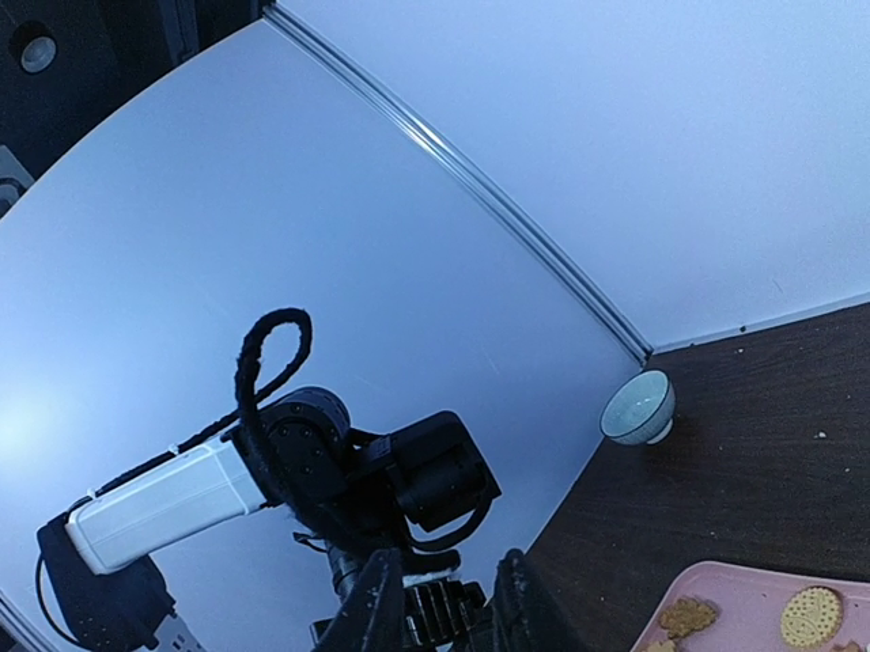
> For the fingertips to meet the pink tray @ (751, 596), what sideways, vertical and forward/back shift is required?
0.248m to the right, 0.223m down and 0.096m forward to get there.
